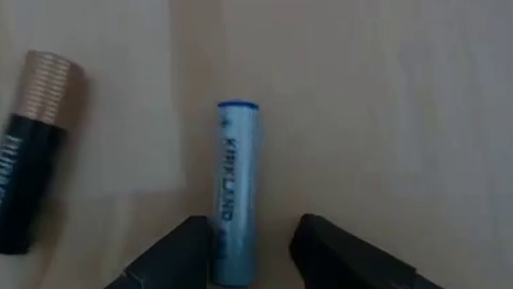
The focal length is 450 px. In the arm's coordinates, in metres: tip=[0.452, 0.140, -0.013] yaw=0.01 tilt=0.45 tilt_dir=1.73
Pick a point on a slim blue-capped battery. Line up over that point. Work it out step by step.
Slim blue-capped battery: pixel (234, 191)
Spot straight below the gripper: (254, 233)
Gap right in the image ≈ -0.005 m
Gap up in the image ≈ 0.010 m
Image right, in the arm's axes = (cos(yaw), sin(yaw)) = (cos(0.01), sin(0.01)) = (1.000, 0.010)
Image up, in the arm's axes = (-sin(yaw), cos(yaw)) = (-0.010, 1.000)
Move = gap right · image right + gap up · image up = -0.005 · (1.000, 0.010) + 0.010 · (-0.010, 1.000) = (-0.005, 0.010) m
Goal = tip + move = (0.452, 0.140) + (-0.005, 0.010) = (0.447, 0.150) m
Length of the move = √((-0.005)² + 0.010²) = 0.011 m
Lined up before moving (within 0.02 m)? 0.011 < 0.02, so yes
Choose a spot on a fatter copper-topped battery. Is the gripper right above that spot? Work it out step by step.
Fatter copper-topped battery: pixel (23, 169)
Spot straight below the gripper: (254, 233)
Gap right in the image ≈ -0.051 m
Gap up in the image ≈ 0.015 m
Image right, in the arm's axes = (cos(yaw), sin(yaw)) = (cos(0.01), sin(0.01)) = (1.000, 0.010)
Image up, in the arm's axes = (-sin(yaw), cos(yaw)) = (-0.010, 1.000)
Move = gap right · image right + gap up · image up = -0.051 · (1.000, 0.010) + 0.015 · (-0.010, 1.000) = (-0.051, 0.014) m
Goal = tip + move = (0.452, 0.140) + (-0.051, 0.014) = (0.401, 0.154) m
Length of the move = √((-0.051)² + 0.014²) = 0.053 m
Lined up (within 0.02 m)? 0.053 ≥ 0.02, so no
